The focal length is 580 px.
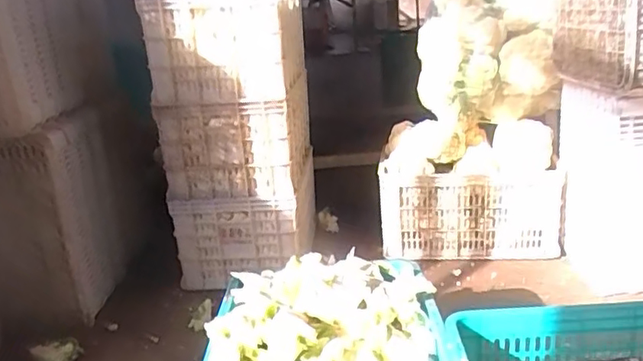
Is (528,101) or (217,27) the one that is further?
(528,101)

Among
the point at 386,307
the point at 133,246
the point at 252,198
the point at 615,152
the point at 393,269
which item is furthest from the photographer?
the point at 133,246

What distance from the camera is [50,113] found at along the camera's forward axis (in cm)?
144.0

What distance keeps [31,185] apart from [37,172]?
36 millimetres

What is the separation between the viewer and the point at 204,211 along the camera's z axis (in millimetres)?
1579

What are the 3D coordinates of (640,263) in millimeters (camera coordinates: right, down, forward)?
(850, 222, 1501)

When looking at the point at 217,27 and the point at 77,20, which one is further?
the point at 77,20

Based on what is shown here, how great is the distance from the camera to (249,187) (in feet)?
5.098

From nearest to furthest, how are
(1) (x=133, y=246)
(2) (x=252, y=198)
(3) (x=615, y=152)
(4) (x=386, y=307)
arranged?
(4) (x=386, y=307)
(3) (x=615, y=152)
(2) (x=252, y=198)
(1) (x=133, y=246)

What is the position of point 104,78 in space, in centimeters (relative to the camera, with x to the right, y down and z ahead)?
(-66.7, -31.5, 180.4)

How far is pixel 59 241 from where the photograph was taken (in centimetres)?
144.8

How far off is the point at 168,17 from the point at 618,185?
1.217m

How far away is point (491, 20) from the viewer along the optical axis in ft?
5.288

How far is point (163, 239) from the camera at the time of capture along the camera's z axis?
187.7cm

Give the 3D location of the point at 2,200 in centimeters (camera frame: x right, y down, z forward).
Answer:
(-74.5, 4.6, 138.7)

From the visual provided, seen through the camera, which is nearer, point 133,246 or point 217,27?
point 217,27

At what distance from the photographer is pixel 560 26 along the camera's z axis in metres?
1.480

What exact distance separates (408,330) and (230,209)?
0.770 metres

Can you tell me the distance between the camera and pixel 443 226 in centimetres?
169.7

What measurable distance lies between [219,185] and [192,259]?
222 millimetres

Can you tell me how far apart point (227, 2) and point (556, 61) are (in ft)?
2.899

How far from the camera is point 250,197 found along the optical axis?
1564mm

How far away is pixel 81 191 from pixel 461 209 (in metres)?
1.033
